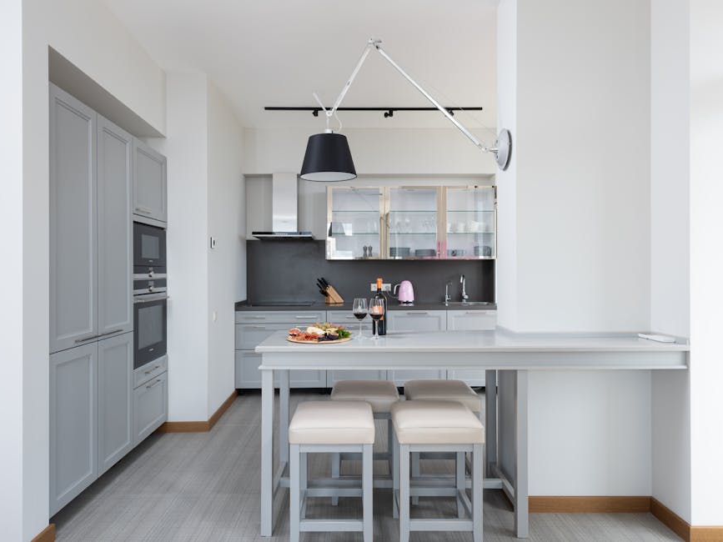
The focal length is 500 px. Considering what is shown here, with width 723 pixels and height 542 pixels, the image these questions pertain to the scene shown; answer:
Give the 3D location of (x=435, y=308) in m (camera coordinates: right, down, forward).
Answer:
(0.78, 0.39, 5.24)

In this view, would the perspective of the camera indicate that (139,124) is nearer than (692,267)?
No

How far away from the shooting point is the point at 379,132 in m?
5.55

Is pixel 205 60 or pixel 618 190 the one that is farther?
pixel 205 60

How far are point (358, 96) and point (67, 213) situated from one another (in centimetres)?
283

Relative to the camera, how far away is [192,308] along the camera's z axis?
404 centimetres

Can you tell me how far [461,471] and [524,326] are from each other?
83 centimetres

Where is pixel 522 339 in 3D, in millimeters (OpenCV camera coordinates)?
(819, 350, 2533)

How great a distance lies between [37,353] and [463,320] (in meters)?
3.93

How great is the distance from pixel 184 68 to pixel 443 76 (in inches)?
82.0

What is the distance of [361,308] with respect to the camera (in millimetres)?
2555

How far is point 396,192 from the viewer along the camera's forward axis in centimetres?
548

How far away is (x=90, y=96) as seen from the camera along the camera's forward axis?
10.2ft

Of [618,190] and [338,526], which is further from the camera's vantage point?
[618,190]

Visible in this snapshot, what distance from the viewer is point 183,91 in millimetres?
4023

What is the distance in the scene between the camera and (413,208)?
18.0 feet

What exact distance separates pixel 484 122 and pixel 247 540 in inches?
178

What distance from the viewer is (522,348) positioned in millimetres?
2303

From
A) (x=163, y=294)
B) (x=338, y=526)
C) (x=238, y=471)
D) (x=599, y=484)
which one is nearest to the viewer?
(x=338, y=526)

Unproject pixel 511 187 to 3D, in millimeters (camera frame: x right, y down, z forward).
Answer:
(828, -462, 2744)

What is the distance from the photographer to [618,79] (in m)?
2.65

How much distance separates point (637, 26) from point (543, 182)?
3.15 ft

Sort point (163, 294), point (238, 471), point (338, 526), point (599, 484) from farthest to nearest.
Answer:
point (163, 294)
point (238, 471)
point (599, 484)
point (338, 526)
